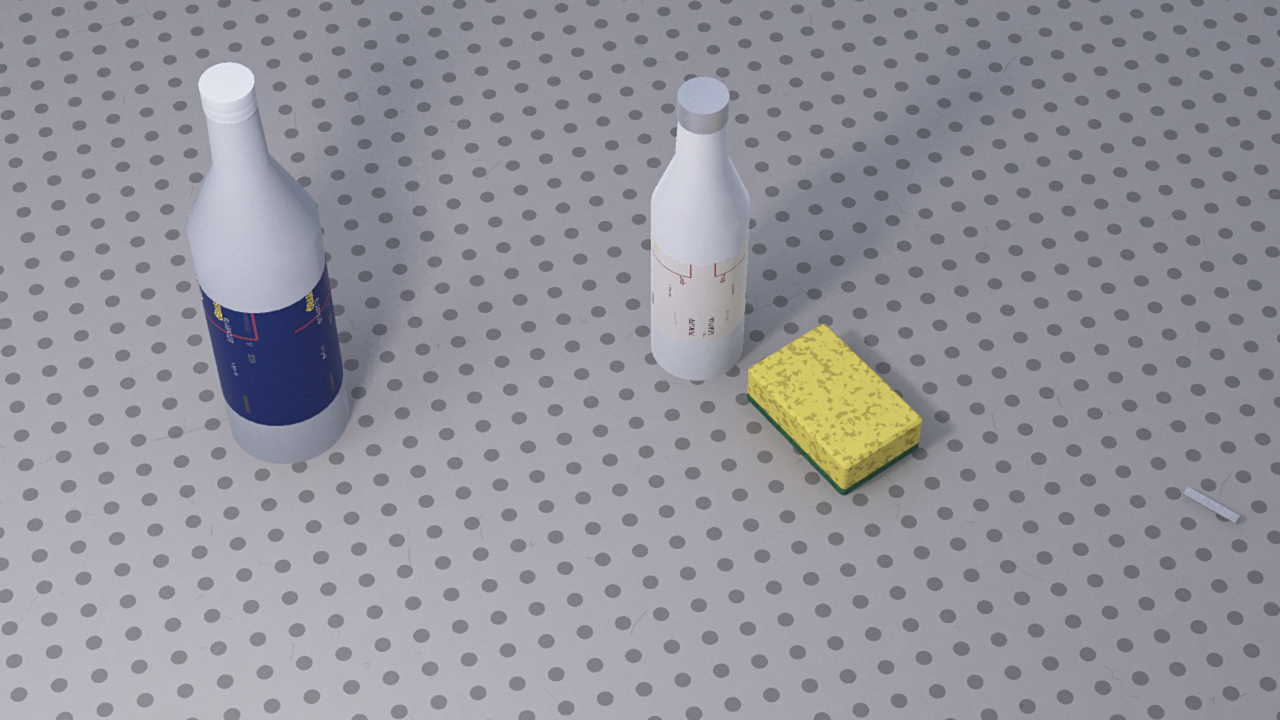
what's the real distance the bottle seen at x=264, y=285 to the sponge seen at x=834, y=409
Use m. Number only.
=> 0.36
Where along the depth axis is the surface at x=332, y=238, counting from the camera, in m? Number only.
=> 1.67
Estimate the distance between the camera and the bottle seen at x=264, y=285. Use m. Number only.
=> 1.42
